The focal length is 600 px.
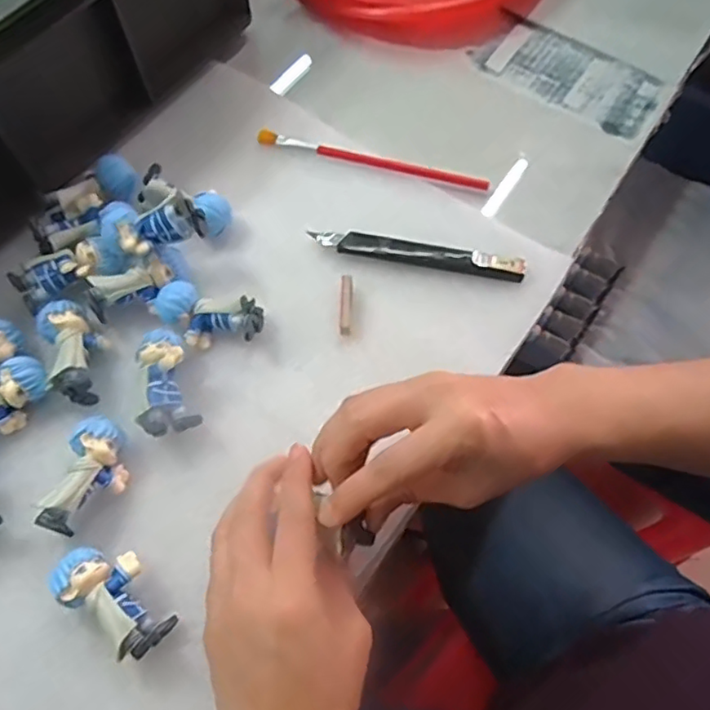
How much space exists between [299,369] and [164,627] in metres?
0.157

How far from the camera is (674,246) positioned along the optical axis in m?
0.706

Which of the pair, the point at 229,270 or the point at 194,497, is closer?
the point at 194,497

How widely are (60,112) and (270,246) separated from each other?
0.693 feet

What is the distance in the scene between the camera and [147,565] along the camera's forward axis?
313 millimetres

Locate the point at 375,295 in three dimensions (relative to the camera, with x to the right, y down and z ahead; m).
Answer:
(0.013, -0.039, 0.386)

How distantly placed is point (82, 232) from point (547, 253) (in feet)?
0.985

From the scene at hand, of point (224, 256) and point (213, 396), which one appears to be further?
point (224, 256)

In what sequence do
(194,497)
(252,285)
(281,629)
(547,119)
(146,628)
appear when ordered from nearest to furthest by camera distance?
(281,629)
(146,628)
(194,497)
(252,285)
(547,119)

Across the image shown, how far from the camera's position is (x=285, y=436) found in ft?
1.150

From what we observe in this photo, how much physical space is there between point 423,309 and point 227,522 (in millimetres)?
179

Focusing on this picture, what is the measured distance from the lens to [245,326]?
0.354 metres

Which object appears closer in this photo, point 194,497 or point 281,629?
point 281,629

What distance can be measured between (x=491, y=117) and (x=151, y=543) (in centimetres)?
38.6

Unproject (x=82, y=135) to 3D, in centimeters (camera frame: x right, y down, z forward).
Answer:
(-21.8, -17.5, 47.9)

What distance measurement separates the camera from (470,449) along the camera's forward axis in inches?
10.12

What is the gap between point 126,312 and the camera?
1.238 ft

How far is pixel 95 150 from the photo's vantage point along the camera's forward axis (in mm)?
490

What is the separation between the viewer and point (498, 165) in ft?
1.505

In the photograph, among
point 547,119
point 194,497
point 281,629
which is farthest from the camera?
point 547,119

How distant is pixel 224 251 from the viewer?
399 millimetres

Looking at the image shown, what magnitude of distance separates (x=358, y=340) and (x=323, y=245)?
0.234 ft

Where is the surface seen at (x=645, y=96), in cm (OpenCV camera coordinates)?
(23.0, -20.4, 47.4)
